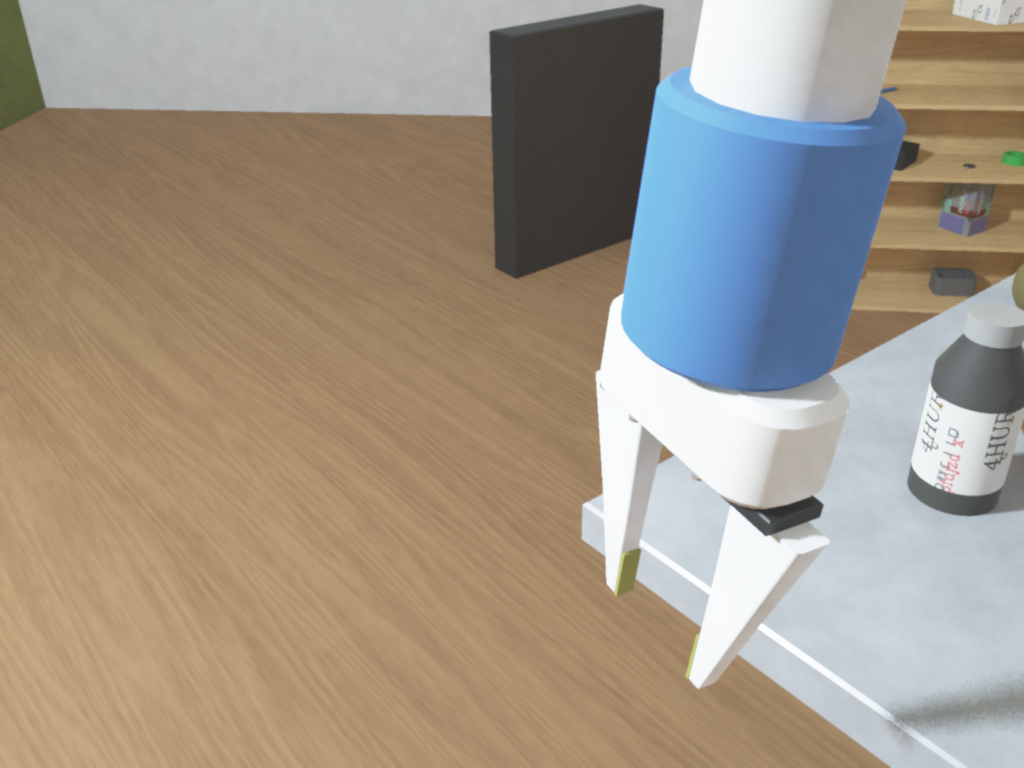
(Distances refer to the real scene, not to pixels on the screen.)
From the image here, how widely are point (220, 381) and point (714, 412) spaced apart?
1815 millimetres

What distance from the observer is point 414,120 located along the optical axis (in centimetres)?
356.4

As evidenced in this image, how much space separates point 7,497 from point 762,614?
5.376 ft

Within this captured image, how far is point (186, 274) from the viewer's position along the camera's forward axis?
243.1cm

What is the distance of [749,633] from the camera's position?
324 mm

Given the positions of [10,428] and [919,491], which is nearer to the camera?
[919,491]

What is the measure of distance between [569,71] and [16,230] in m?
1.59

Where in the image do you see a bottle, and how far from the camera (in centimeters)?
(972, 414), 53.5 centimeters

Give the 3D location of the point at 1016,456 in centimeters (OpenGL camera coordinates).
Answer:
(31.6, -4.5, -61.7)

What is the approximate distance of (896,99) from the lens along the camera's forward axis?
78.95 inches

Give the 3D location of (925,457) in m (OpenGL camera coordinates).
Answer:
(0.239, -0.042, -0.568)

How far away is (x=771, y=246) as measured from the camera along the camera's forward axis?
0.25m

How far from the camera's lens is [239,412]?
1878 millimetres

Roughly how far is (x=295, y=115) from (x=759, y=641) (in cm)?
346.5

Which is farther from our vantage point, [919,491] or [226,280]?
[226,280]

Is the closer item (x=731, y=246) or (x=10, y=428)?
(x=731, y=246)

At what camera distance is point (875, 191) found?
0.830 ft

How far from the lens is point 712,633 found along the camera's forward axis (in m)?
0.33
